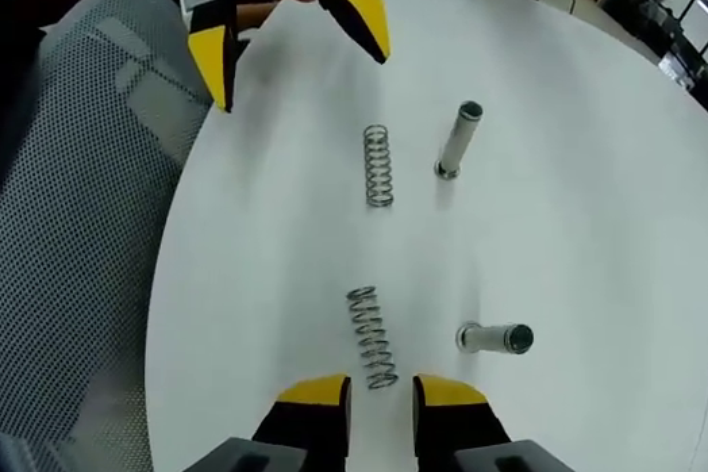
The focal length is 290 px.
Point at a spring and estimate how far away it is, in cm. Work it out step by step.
Pixel: (365, 309)
Endpoints: (360, 289), (384, 386)
Apparent span = sqrt((384 - 360)^2 + (386 - 289)^2) = 100 px
Real span ≈ 5.3 cm
Depth = focal length * real span / apparent span = 290 * 5.3 / 100 = 15.4 cm
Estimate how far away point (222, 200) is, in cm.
16.9
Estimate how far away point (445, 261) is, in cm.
15.4
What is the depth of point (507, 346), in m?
0.09
